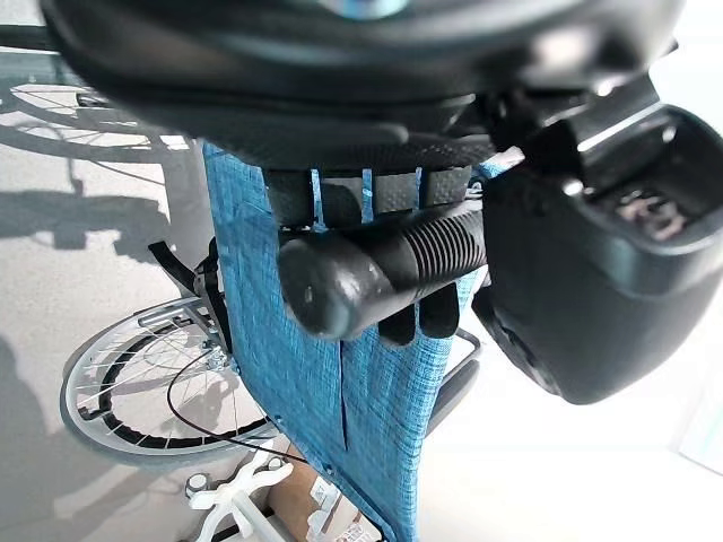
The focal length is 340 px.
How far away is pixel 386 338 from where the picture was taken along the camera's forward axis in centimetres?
15.4

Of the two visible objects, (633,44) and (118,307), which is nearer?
(633,44)

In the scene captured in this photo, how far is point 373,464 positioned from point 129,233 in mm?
734

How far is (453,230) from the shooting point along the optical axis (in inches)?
4.78

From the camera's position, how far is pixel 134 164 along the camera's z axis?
0.72m

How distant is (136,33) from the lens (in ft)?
0.14

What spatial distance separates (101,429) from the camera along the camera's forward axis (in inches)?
23.53

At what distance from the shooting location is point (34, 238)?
0.61m

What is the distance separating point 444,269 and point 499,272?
39 millimetres

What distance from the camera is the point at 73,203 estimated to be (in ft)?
2.15

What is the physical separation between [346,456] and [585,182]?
371 mm

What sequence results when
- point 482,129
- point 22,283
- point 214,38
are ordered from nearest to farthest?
point 214,38 → point 482,129 → point 22,283

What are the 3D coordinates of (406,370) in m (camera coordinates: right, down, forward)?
(0.021, 0.068, 0.257)

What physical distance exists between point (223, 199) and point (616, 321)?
1.389 ft

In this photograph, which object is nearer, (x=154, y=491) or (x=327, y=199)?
(x=327, y=199)

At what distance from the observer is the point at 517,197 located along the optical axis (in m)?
0.07

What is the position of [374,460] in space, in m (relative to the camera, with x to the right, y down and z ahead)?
(-0.004, 0.168, 0.320)

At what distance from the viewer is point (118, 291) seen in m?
0.75

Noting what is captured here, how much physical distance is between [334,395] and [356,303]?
0.900ft

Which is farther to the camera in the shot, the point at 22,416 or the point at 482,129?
the point at 22,416

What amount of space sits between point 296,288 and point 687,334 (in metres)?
0.09

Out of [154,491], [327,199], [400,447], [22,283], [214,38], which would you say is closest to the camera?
[214,38]

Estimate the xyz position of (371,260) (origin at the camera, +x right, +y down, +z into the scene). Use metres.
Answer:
(-0.002, -0.006, 0.099)
